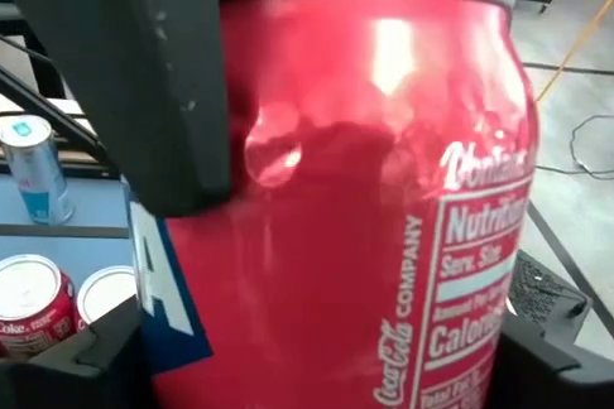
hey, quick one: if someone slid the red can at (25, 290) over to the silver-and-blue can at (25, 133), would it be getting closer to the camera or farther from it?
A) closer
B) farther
B) farther
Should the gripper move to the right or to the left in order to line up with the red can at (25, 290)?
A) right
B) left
B) left
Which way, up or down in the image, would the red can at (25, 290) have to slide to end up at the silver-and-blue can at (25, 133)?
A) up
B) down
A) up
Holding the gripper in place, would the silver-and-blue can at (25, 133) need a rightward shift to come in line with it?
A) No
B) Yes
B) Yes
